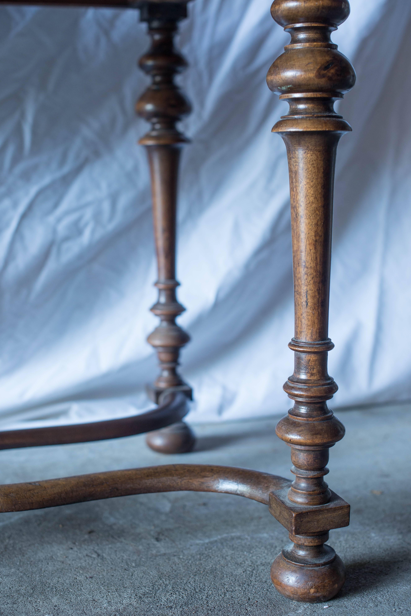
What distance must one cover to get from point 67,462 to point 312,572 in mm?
548

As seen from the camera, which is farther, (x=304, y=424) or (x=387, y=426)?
(x=387, y=426)

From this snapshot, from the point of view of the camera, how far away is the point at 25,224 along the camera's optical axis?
132cm

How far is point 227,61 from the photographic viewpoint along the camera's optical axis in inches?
52.8

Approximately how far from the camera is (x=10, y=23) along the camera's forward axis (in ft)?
4.15

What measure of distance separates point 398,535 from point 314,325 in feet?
1.06

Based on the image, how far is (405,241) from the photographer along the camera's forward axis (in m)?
1.42

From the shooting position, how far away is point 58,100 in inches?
51.8

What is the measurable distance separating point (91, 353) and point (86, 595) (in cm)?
73

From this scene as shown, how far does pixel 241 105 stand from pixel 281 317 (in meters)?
0.46

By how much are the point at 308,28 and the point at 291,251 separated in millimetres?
830

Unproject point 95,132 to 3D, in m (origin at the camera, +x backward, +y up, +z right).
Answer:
(-1.34, 0.36, -0.23)

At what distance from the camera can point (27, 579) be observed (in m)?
0.69

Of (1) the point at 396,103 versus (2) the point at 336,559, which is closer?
(2) the point at 336,559

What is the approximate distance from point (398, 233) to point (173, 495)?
81 centimetres

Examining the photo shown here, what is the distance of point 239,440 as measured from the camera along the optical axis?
3.91ft

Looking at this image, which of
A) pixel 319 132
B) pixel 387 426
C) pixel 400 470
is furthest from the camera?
pixel 387 426

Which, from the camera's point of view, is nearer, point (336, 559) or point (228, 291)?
point (336, 559)

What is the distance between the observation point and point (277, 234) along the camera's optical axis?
4.50ft

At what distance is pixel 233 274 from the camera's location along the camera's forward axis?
1367mm

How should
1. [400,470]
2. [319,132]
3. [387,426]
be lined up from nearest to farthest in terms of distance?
[319,132] → [400,470] → [387,426]

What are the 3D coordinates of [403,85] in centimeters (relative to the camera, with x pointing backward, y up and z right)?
(-139, 47, 42)

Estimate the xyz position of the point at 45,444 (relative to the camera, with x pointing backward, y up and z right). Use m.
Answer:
(-0.83, -0.18, -0.21)
